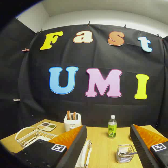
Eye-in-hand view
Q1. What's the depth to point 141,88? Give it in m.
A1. Approximately 0.757 m

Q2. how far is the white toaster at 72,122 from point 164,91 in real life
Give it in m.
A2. Approximately 1.052 m

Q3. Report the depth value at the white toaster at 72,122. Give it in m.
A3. Approximately 0.530 m

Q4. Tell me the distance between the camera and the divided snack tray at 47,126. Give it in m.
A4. Approximately 0.661 m

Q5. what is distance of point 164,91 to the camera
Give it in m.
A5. Approximately 0.727 m

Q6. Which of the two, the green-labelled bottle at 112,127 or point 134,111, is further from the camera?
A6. Point 134,111

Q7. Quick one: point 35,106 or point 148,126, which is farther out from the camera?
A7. Point 35,106

